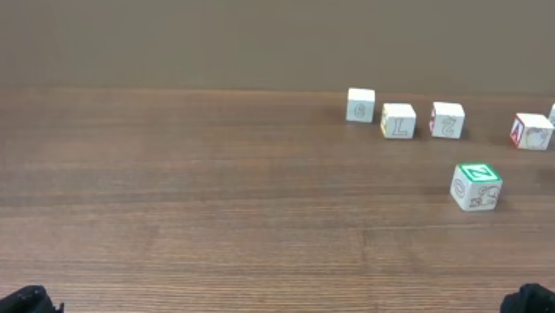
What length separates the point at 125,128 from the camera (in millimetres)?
523

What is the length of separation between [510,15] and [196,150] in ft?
1.383

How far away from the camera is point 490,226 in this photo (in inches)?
15.33

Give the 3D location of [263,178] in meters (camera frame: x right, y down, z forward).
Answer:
(-0.013, 0.020, 0.445)

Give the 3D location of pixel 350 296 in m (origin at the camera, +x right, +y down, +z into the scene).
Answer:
(0.050, 0.095, 0.322)

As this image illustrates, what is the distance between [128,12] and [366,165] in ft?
1.133

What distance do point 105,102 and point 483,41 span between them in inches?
19.02

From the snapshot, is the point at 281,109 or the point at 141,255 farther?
the point at 281,109

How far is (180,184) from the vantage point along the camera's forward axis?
43.2 centimetres

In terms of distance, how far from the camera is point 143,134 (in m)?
0.514

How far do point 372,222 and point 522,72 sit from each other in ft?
1.226

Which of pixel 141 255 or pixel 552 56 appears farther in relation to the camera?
pixel 552 56

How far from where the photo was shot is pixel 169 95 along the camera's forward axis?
0.606 m

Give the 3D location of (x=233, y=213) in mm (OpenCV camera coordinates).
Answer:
(-37, 47, 397)

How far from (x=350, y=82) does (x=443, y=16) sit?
14.1cm

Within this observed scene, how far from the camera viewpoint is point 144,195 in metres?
0.415

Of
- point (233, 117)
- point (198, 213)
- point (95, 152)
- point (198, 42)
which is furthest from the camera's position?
point (198, 42)

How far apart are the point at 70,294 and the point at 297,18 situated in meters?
0.406

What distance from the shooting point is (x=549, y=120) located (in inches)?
21.46

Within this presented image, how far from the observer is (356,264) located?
0.349 m

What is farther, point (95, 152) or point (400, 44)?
point (400, 44)

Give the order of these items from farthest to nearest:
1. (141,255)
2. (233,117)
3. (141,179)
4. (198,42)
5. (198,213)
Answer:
(198,42)
(233,117)
(141,179)
(198,213)
(141,255)

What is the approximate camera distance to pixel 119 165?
459 mm
